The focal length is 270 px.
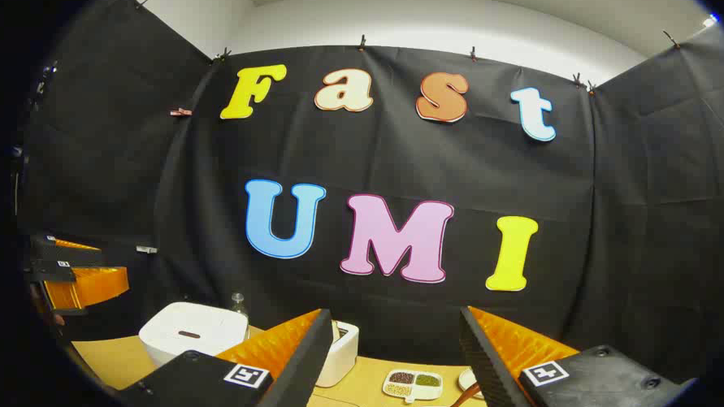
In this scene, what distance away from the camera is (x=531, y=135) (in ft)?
2.86

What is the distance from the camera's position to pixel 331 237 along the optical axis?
91.3 centimetres

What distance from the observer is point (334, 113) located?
3.243 feet

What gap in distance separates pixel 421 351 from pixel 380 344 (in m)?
0.15

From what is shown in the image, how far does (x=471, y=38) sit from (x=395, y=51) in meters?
0.48

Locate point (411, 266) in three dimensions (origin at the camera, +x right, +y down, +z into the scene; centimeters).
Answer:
(16.3, 24.0, 85.1)

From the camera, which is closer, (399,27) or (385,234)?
(385,234)

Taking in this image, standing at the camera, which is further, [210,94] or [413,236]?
[210,94]

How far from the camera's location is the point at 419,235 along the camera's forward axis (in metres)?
0.86

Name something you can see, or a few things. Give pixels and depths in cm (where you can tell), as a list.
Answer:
- cooker (191, 331)
- divided dish (412, 383): 55.4 cm

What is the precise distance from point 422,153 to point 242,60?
1071 millimetres

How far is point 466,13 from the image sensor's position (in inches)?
42.40

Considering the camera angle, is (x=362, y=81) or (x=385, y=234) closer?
(x=385, y=234)

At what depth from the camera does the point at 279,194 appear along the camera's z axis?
0.96 metres

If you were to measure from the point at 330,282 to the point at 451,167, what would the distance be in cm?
63.1

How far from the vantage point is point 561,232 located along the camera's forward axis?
2.557 feet

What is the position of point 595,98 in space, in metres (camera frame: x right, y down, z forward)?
(1.192, -0.622, 0.848)

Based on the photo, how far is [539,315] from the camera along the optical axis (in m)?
0.74
